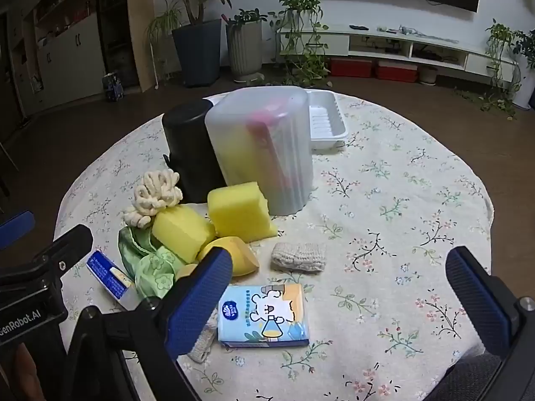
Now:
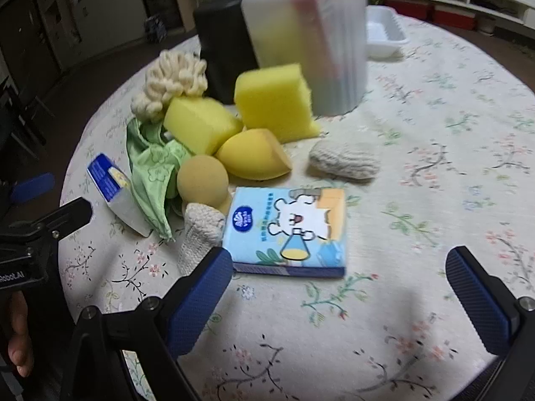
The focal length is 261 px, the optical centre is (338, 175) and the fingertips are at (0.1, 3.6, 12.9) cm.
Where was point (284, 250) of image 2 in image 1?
[264, 331]
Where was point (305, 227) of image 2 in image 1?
[276, 314]
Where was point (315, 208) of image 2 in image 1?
[282, 300]
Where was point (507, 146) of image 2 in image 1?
[434, 223]
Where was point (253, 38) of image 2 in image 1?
[217, 152]
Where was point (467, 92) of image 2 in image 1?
[400, 176]
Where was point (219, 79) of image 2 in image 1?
[187, 180]
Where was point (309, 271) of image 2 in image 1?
[283, 343]
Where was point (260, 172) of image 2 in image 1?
[236, 271]
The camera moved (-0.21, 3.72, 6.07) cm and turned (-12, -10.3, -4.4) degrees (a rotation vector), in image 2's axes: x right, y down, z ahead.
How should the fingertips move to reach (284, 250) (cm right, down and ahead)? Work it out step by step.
In image 1: (264, 331)
Lens distortion: too large to triangulate
Estimated depth ≈ 13.6 cm
Right of the camera ≈ -2.9 cm
Down from the camera ≈ 4.1 cm
Offset = (right, down, depth) - fingertips = (-2.9, 4.1, 13.6) - (0.1, 3.6, 12.9) = (-3.0, 0.5, 0.7) cm
Between the fingers? maybe
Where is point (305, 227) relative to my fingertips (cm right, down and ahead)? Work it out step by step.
In image 1: (276, 314)
Lens distortion: too large to triangulate
Estimated depth ≈ 14.4 cm
Right of the camera = (x - centre x) × depth / focal length = (305 - 338) × 14.4 / 261 = -1.8 cm
Down from the camera = (y - centre y) × depth / focal length = (227 - 175) × 14.4 / 261 = 2.9 cm
Offset = (right, down, depth) - fingertips = (-1.8, 2.9, 14.4) - (0.1, 3.6, 12.9) = (-1.9, -0.7, 1.5) cm
Between the fingers? no
